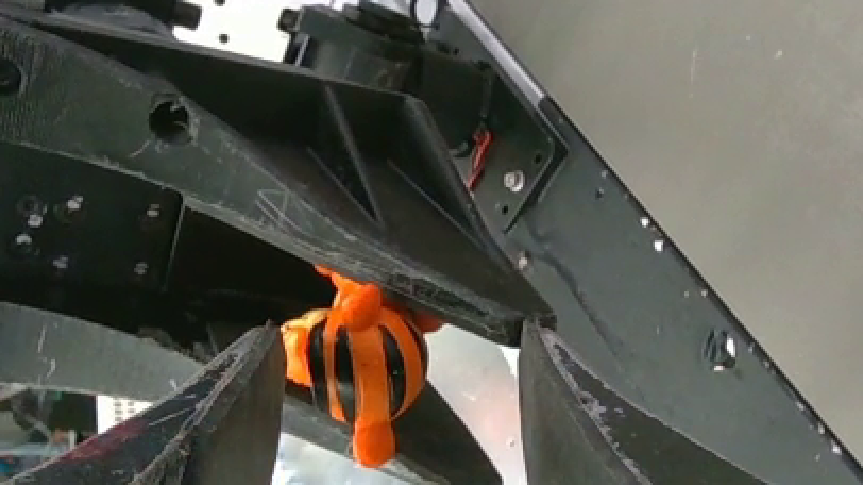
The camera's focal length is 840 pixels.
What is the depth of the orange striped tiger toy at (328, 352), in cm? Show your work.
Physical size ≈ 2.9 cm
Opposite edges: (282, 326), (414, 401)
Size in pixels = sqrt((414 - 282)^2 + (401 - 326)^2) = 152 px
Distance from the camera = focal length * physical size / size in pixels = 840 * 2.9 / 152 = 16.0 cm
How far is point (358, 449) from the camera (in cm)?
15.4
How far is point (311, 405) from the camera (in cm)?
16.5
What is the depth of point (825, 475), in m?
0.332
